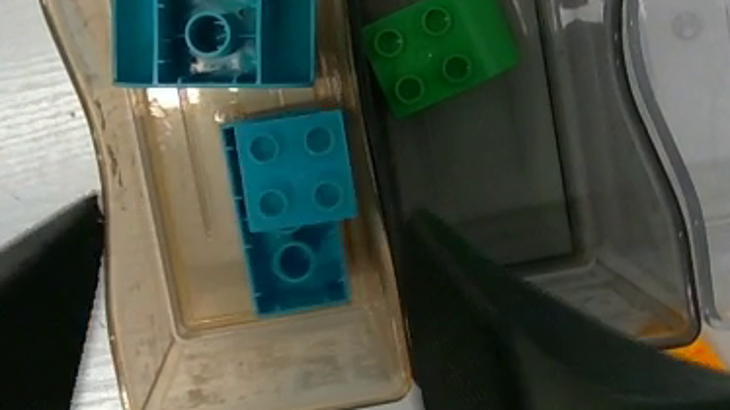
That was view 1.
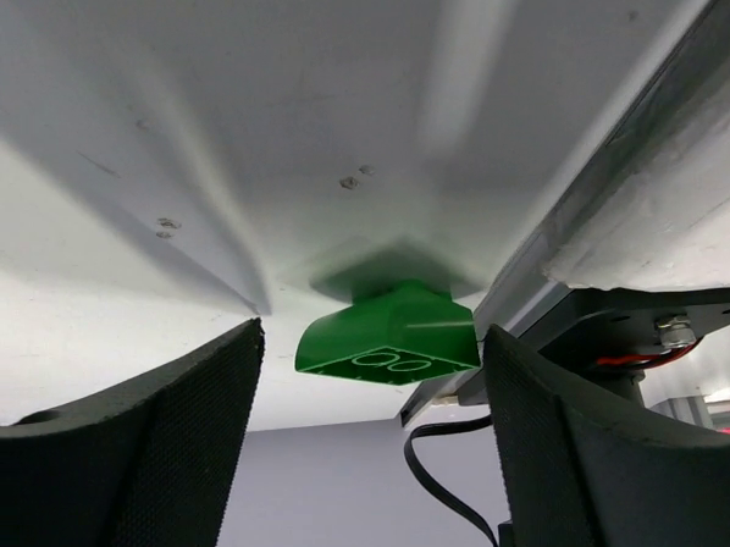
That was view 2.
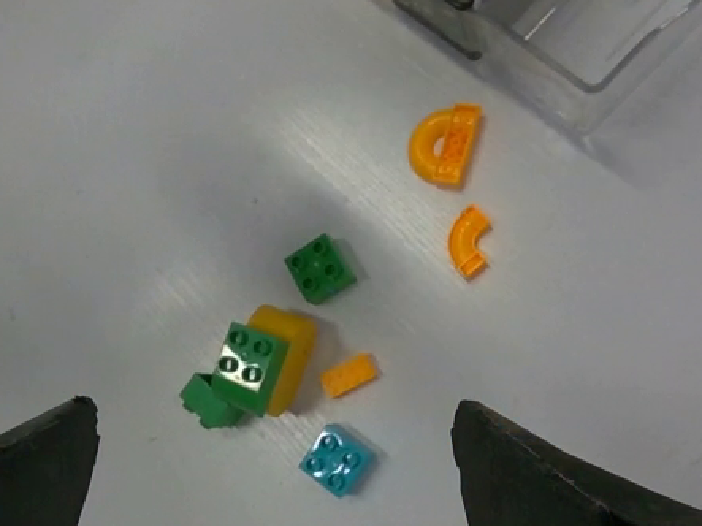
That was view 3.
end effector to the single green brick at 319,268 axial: 0.195 meters
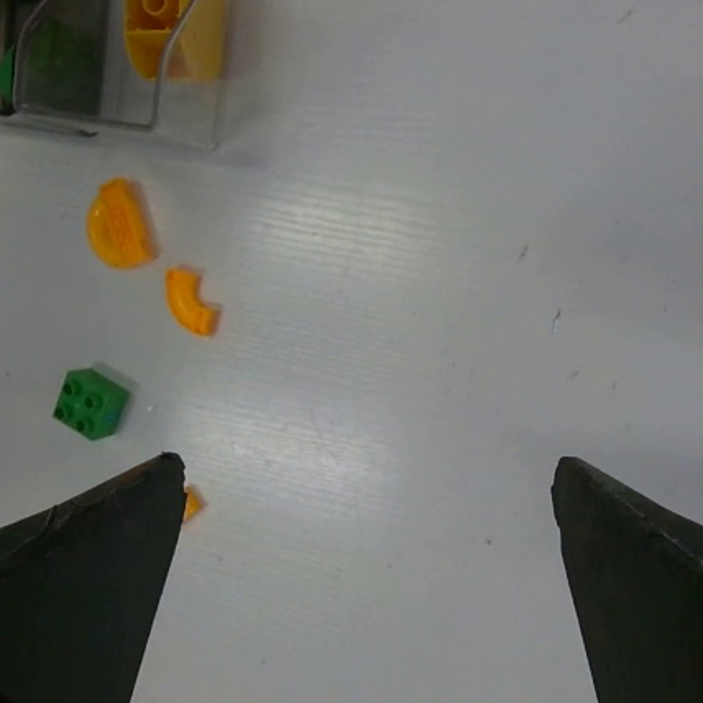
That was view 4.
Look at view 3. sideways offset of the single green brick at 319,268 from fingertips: right by 0.019 meters
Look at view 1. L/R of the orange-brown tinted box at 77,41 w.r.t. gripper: left
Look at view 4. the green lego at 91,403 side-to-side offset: left by 0.171 meters
